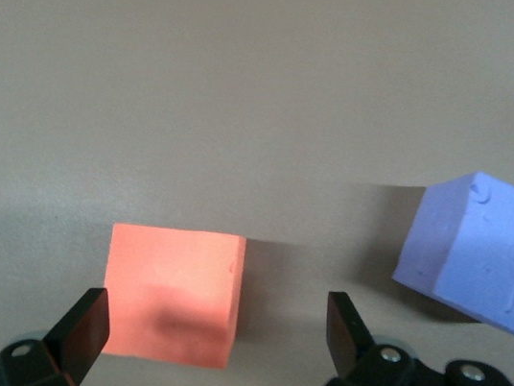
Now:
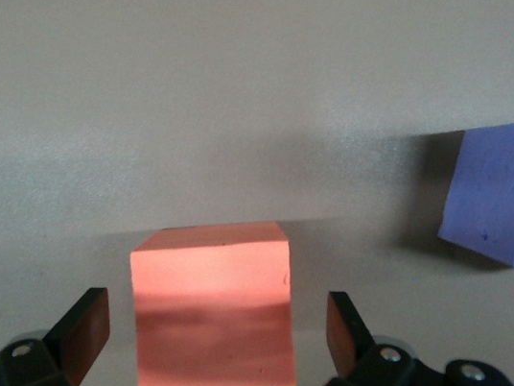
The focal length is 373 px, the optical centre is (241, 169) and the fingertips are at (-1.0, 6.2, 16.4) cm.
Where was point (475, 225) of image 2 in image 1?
[416, 264]
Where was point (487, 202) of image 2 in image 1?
[428, 243]
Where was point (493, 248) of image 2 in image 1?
[423, 281]
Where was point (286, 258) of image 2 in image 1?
[235, 250]
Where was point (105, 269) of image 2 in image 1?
[99, 267]
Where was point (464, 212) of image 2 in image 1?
[411, 255]
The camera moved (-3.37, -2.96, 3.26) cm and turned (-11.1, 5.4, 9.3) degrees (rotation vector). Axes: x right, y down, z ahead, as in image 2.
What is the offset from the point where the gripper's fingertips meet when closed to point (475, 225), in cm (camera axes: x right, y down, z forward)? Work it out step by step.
Same point in image 1: (416, 264)
Lens distortion: small
With the camera's turn undone = (416, 264) rotated by (11.1, -5.4, -9.3) degrees = (378, 163)
Parallax in x = 378 - 475 = -97 px
Pixels from centre = 378 - 241 = 137 px
Depth = (focal length * move right - pixels from centre * move ahead) / parallax = (373 * (-3.37) - 137 * 3.26) / (-97) = (-1257.01 - 446.62) / (-97) = -1703.63 / (-97) = 17.6 cm
Right of the camera = (x - centre x) * depth / focal length = (475 - 241) * 17.6 / 373 = 11.0 cm
Down from the camera = (y - centre y) * depth / focal length = (225 - 169) * 17.6 / 373 = 2.6 cm
From the fingertips = (right, down, depth) - fingertips = (11.0, 2.6, 17.6) - (-1.0, 6.2, 16.4) = (12.0, -3.6, 1.2) cm
Between the fingers? no
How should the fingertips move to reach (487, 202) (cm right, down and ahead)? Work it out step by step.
Same point in image 1: (428, 243)
Lens distortion: small
With the camera's turn undone = (428, 243) rotated by (11.1, -5.4, -9.3) degrees = (387, 142)
Parallax in x = 387 - 487 = -100 px
Pixels from centre = 387 - 241 = 146 px
Depth = (focal length * move right - pixels from centre * move ahead) / parallax = (373 * (-3.37) - 146 * 3.26) / (-100) = (-1257.01 - 475.96) / (-100) = -1732.97 / (-100) = 17.3 cm
Right of the camera = (x - centre x) * depth / focal length = (487 - 241) * 17.3 / 373 = 11.4 cm
Down from the camera = (y - centre y) * depth / focal length = (202 - 169) * 17.3 / 373 = 1.5 cm
From the fingertips = (right, down, depth) - fingertips = (11.4, 1.5, 17.3) - (-1.0, 6.2, 16.4) = (12.4, -4.7, 0.9) cm
Between the fingers? no
